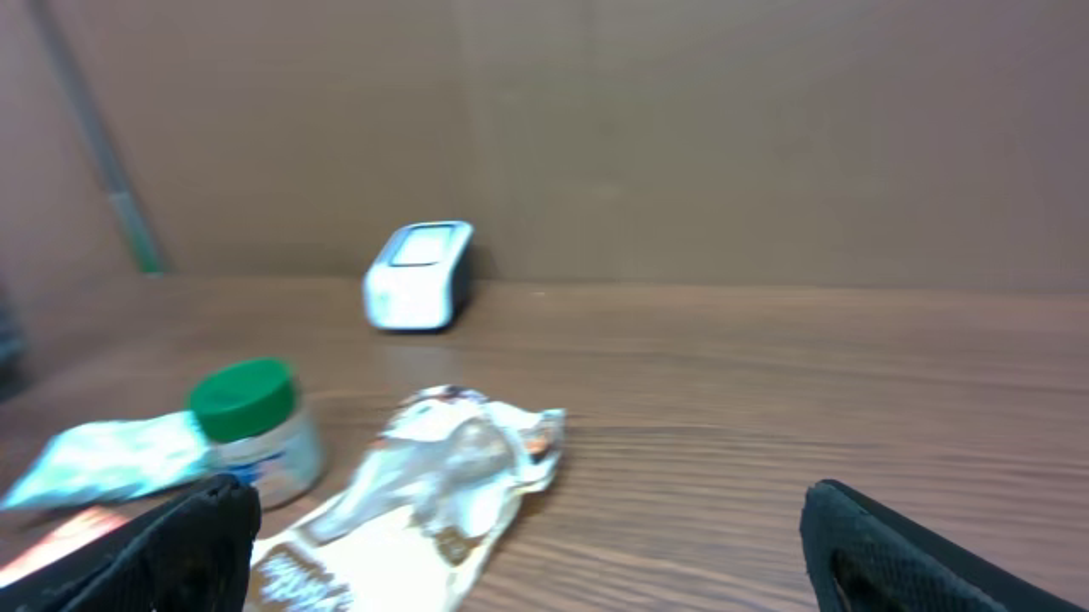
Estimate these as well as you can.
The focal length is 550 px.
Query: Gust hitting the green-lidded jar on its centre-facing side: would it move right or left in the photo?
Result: Left
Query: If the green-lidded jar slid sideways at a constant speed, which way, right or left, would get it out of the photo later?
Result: Right
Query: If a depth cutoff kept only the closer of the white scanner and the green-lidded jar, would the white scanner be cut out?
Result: Yes
